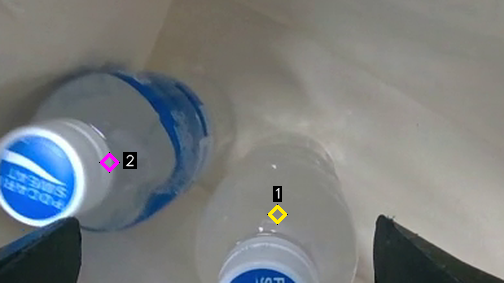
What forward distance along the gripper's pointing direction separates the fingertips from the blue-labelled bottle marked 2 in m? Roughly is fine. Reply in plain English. Around 0.02 meters to go.
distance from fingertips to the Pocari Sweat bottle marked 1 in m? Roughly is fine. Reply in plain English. Approximately 0.03 meters.
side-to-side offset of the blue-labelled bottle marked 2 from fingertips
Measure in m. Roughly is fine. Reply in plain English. About 0.04 meters to the left.
